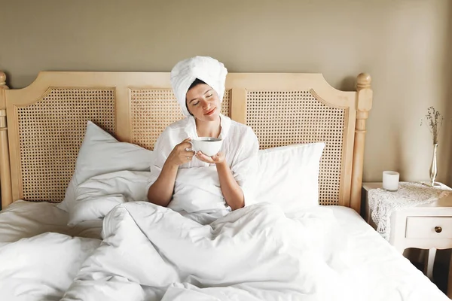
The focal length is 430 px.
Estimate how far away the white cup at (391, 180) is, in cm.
223.0
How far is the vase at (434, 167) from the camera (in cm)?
229.5
